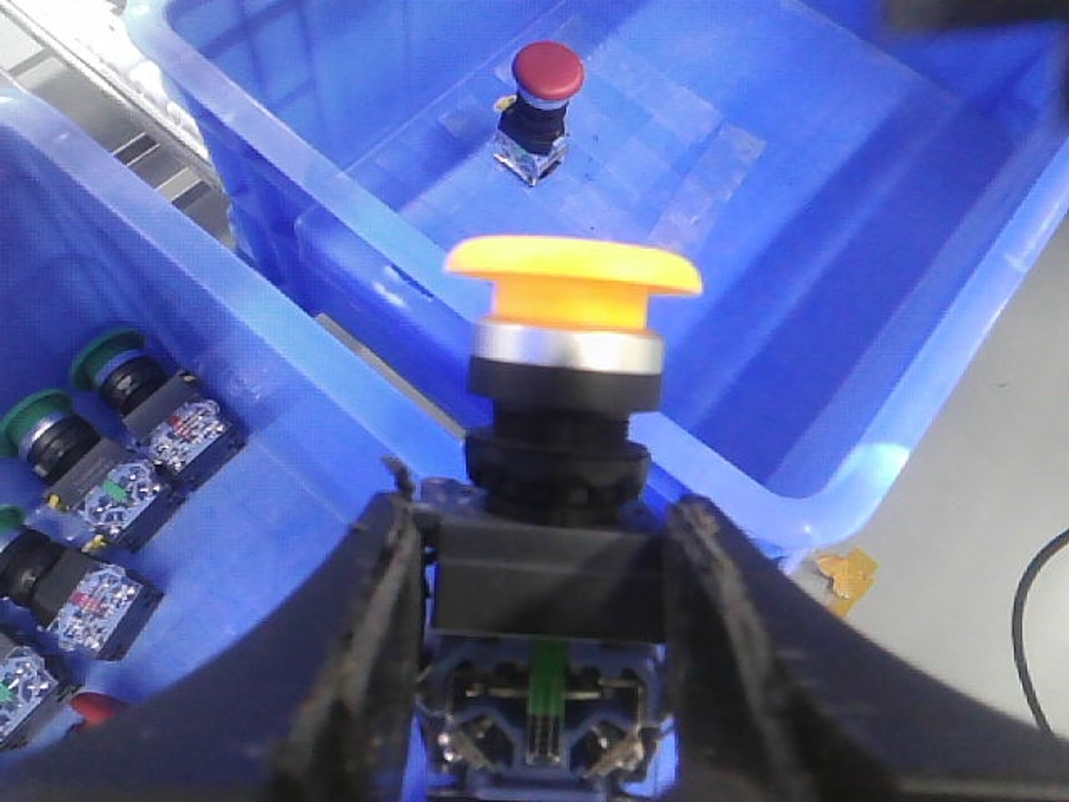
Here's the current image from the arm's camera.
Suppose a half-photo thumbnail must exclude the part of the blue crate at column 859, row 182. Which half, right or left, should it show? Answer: Left
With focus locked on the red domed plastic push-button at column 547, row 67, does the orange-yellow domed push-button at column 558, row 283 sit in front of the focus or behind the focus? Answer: In front of the focus
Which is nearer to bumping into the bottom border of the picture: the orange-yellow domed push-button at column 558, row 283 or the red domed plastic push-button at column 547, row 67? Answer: The orange-yellow domed push-button
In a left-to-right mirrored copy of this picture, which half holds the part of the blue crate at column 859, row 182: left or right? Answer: Left
